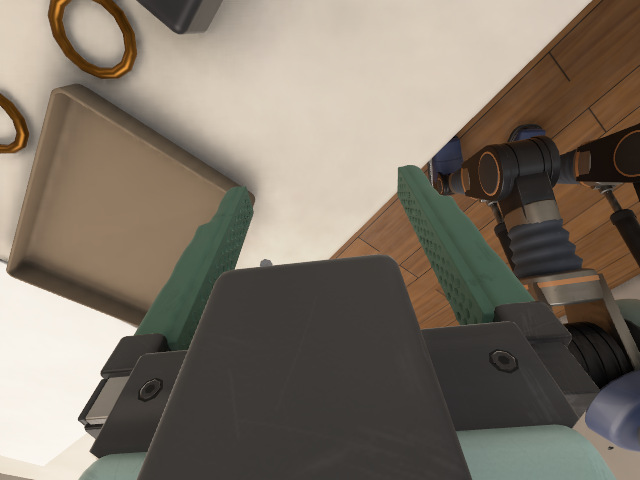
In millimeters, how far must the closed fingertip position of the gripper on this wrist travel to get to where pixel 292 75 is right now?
117

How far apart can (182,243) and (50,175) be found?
122mm

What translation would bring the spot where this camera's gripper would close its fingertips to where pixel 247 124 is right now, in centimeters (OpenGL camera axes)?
(-6.1, 6.7, -8.3)

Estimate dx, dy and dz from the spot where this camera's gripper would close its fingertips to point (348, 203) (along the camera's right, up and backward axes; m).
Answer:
(0.026, 0.008, -0.126)

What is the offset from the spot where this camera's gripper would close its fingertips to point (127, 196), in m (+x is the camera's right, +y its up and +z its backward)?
(-0.180, 0.013, -0.116)

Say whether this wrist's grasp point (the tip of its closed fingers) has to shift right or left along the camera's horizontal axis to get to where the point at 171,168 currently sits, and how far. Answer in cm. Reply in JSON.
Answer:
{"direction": "left", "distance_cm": 13.2}

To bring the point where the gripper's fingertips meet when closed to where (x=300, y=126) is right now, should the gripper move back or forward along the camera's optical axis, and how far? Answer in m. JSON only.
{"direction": "forward", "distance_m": 0.084}

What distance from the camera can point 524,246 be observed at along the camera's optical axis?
1.821 ft

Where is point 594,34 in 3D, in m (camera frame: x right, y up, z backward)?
(0.753, 0.563, -0.834)

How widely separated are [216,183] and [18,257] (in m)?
0.232

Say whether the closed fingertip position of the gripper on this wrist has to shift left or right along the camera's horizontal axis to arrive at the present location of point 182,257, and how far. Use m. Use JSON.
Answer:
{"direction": "left", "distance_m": 0.053}

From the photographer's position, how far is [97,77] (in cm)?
22.8

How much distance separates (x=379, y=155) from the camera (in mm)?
265

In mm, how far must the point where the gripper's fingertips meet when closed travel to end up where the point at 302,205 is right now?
128

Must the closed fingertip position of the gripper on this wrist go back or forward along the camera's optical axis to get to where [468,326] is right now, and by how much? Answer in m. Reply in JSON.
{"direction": "back", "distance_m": 0.104}

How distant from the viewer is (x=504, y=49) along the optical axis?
22.1 centimetres

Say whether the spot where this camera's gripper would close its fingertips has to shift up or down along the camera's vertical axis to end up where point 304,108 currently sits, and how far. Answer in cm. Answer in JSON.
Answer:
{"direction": "up", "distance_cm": 7.8}

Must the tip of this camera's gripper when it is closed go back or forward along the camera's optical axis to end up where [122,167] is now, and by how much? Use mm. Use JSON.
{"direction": "forward", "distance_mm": 99}

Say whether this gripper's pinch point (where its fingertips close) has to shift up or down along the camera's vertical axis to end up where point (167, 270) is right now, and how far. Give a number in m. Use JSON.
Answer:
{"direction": "down", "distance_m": 0.061}

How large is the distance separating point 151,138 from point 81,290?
217mm
